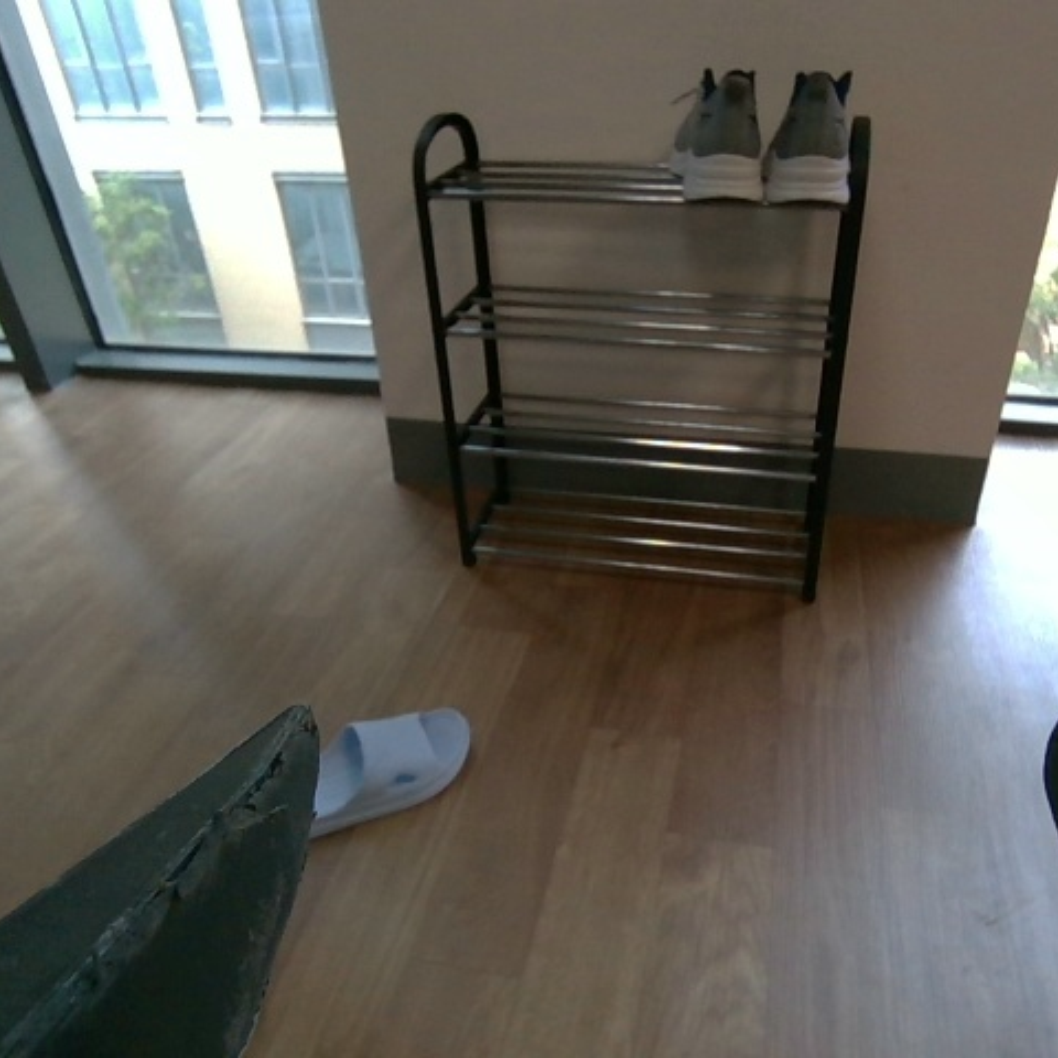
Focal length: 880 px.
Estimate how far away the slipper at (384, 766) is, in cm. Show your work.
True span ≈ 9.5 cm
Endpoints: (371, 720), (398, 809)
Span in pixels = √((398 - 371)² + (809 - 720)²) = 93 px
Depth = focal length × true span / span in pixels = 880 × 9.5 / 93 = 89.9 cm
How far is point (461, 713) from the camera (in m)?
0.952
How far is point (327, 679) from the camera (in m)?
1.005
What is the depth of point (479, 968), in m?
0.726
